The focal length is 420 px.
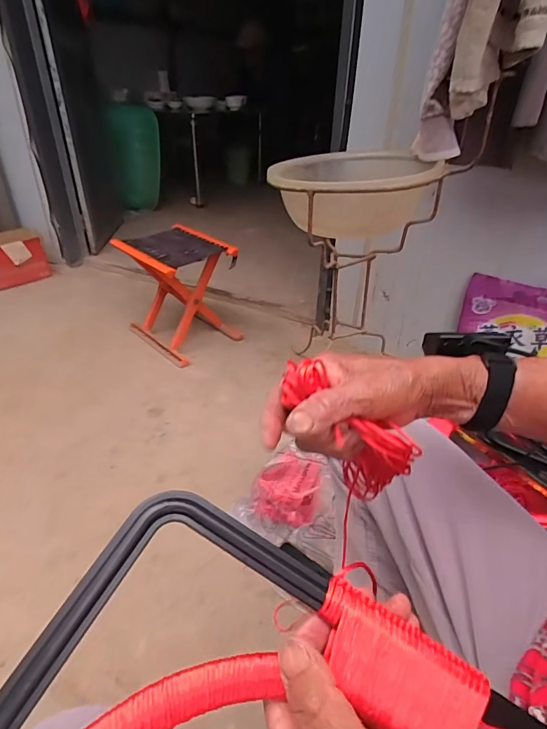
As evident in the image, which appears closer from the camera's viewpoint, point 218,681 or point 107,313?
point 218,681

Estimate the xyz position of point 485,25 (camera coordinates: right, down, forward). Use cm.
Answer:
(28.2, -45.1, 55.6)

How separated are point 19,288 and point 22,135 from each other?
61.8 cm

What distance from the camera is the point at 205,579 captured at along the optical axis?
0.754m

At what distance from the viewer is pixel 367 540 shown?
0.521m

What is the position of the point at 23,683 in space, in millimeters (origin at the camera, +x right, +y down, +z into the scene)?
(-109, 138, 182)

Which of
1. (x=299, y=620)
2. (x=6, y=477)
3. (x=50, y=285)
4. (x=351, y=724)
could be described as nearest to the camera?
(x=351, y=724)

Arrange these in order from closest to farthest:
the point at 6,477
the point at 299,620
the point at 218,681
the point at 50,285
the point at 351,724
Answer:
the point at 351,724, the point at 218,681, the point at 299,620, the point at 6,477, the point at 50,285

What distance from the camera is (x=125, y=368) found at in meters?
1.285

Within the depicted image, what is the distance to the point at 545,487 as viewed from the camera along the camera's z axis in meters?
0.766

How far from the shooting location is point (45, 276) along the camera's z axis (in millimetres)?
1906

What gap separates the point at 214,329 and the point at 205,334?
38mm

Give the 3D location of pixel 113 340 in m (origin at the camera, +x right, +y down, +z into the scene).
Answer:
(-0.543, -0.082, 1.421)

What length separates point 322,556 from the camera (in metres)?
0.758

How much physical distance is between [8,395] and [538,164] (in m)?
1.444

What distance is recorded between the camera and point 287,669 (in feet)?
0.641

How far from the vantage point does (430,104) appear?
0.762 metres

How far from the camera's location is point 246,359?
53.70 inches

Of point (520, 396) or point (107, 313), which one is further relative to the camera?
point (107, 313)

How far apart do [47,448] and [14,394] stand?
0.325m

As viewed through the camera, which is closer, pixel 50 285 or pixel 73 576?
pixel 73 576

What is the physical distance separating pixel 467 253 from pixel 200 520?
972 mm

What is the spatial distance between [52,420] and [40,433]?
0.047 m
